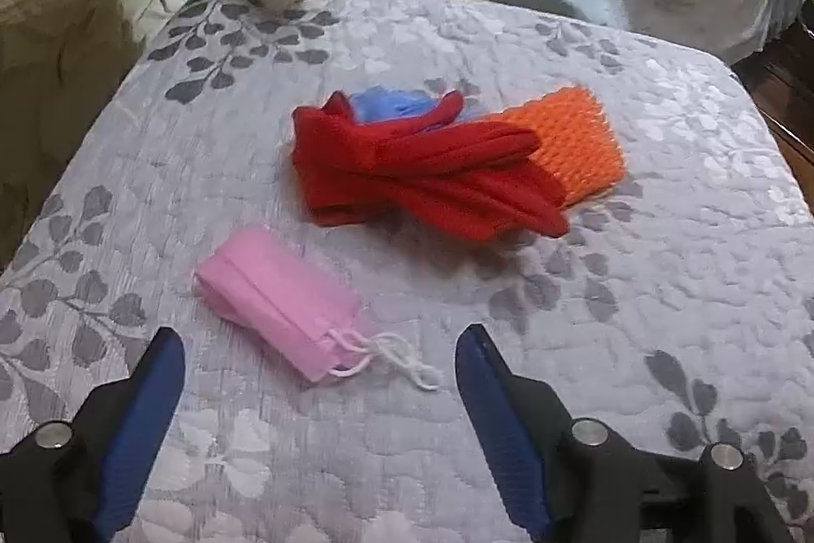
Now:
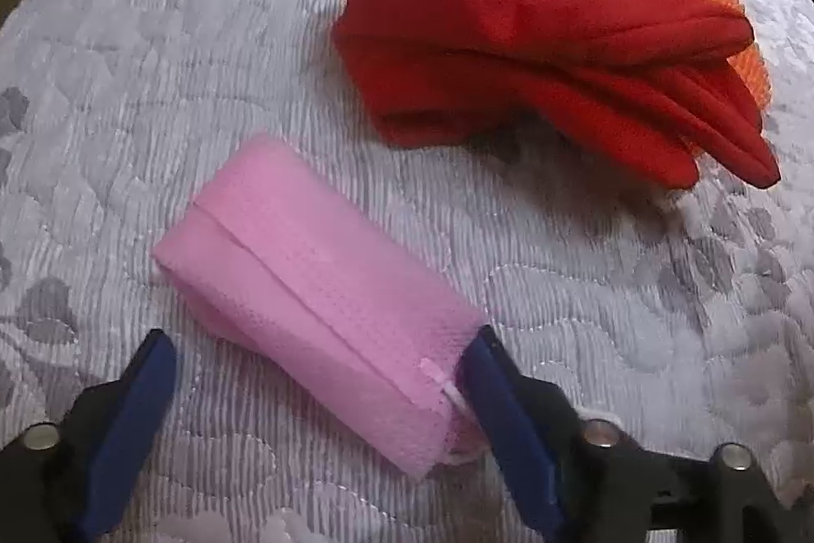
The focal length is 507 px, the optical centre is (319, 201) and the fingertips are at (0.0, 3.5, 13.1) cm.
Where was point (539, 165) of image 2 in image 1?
[413, 233]
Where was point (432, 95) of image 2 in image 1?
[339, 196]
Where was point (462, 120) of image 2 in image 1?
[362, 209]
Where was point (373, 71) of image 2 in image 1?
[311, 182]
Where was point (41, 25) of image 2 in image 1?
[113, 144]
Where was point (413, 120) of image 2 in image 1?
[330, 210]
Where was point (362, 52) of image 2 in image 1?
[306, 171]
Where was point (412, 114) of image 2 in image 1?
[330, 207]
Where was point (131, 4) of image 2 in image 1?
[172, 134]
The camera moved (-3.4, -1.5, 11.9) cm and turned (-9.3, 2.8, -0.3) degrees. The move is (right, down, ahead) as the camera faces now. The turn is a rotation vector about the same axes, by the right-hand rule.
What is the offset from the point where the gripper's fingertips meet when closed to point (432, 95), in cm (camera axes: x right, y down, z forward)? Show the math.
In image 1: (339, 196)
Lens distortion: small
With the camera's turn undone = (339, 196) rotated by (9.3, -2.8, 0.3) degrees = (315, 113)
Disparity in x = 315 - 432 = -117 px
Pixels from centre = 315 - 319 = -4 px
Depth = (focal length * move right - pixels from centre * move ahead) / disparity = (507 * (-3.4) - (-4) * 11.9) / (-117) = (-1723.8 - (-47.6)) / (-117) = -1676.2 / (-117) = 14.3 cm
Right of the camera: about 3.3 cm
Down from the camera: about -3.1 cm
Offset = (right, down, depth) - fingertips = (3.3, -3.1, 14.3) - (0.0, 3.5, 13.1) = (3.3, -6.6, 1.2) cm
Is that point where the fingertips would close? no
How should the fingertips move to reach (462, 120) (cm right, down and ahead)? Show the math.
In image 1: (362, 209)
Lens distortion: small
With the camera's turn undone = (362, 209) rotated by (9.3, -2.8, 0.3) degrees = (338, 126)
Disparity in x = 338 - 462 = -124 px
Pixels from centre = 338 - 319 = 19 px
Depth = (focal length * move right - pixels from centre * move ahead) / disparity = (507 * (-3.4) - 19 * 11.9) / (-124) = (-1723.8 - 226.1) / (-124) = -1949.9 / (-124) = 15.7 cm
Right of the camera: about 4.6 cm
Down from the camera: about -2.6 cm
Offset = (right, down, depth) - fingertips = (4.6, -2.6, 15.7) - (0.0, 3.5, 13.1) = (4.6, -6.1, 2.6) cm
Is that point where the fingertips would close? no
